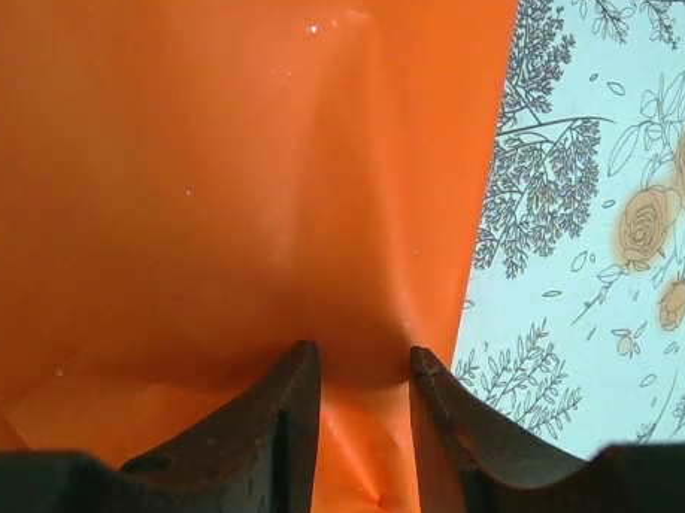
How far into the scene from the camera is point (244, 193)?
0.133 m

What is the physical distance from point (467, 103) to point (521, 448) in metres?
0.105

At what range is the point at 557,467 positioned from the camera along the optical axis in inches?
2.73

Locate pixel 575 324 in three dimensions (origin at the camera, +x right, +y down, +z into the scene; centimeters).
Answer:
(8.0, 2.3, 19.7)

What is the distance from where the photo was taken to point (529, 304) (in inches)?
7.31

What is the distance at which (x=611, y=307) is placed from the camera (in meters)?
0.205

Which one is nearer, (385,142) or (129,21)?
(129,21)

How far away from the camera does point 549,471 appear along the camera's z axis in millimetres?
68

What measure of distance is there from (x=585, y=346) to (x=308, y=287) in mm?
113

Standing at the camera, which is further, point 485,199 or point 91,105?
point 485,199

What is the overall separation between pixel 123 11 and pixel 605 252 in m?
0.163

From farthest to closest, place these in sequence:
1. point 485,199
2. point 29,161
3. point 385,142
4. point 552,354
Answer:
point 552,354
point 485,199
point 385,142
point 29,161

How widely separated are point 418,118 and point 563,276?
0.259 ft

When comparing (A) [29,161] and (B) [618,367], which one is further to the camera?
(B) [618,367]

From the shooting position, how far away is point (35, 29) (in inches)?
4.35

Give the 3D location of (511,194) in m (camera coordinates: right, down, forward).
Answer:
(0.051, -0.019, 0.175)

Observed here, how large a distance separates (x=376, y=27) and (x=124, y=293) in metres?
0.083

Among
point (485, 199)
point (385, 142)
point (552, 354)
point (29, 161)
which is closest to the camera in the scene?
point (29, 161)

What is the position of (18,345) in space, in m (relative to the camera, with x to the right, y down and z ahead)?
(-0.066, 0.018, 0.120)

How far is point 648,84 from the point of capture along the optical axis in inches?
7.70

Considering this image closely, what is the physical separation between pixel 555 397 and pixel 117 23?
17.2 centimetres

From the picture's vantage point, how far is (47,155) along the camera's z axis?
0.115 m

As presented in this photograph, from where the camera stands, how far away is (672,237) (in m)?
0.215
